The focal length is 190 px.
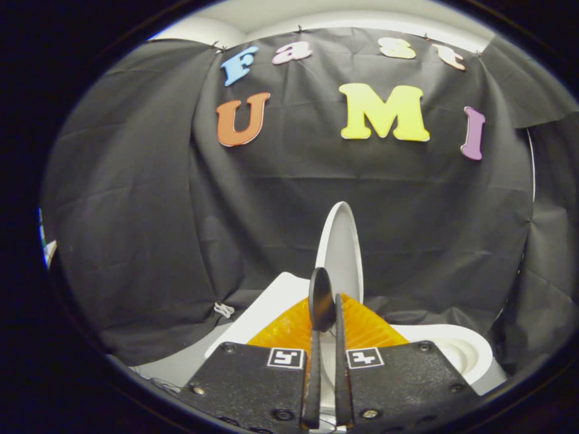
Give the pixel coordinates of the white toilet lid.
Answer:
[341, 245]

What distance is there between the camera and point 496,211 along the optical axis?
54.5cm

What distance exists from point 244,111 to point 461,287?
165.2cm

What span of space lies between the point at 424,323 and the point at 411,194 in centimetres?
94.2

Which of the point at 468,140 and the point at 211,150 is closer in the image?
the point at 468,140

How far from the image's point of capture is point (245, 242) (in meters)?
1.124

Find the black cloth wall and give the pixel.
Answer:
[139, 240]

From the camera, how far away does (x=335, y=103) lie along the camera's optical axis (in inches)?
28.24

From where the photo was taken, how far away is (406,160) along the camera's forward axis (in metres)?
0.694

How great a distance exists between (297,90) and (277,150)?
37.3cm

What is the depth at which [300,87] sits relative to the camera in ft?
2.436

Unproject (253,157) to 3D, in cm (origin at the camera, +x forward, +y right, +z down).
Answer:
(93.3, -19.6, -34.3)

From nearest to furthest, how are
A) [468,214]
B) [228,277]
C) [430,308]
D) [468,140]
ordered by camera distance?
[468,140]
[468,214]
[430,308]
[228,277]

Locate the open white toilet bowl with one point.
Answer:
(465, 352)

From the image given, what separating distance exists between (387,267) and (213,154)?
3.875 ft

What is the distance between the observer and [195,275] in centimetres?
119.0

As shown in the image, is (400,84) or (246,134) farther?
(246,134)

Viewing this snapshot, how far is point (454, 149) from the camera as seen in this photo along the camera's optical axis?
0.579 meters

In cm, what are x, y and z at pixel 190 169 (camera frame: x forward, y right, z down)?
(105.2, -62.5, -33.0)

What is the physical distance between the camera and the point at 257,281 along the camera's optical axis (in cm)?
120.5
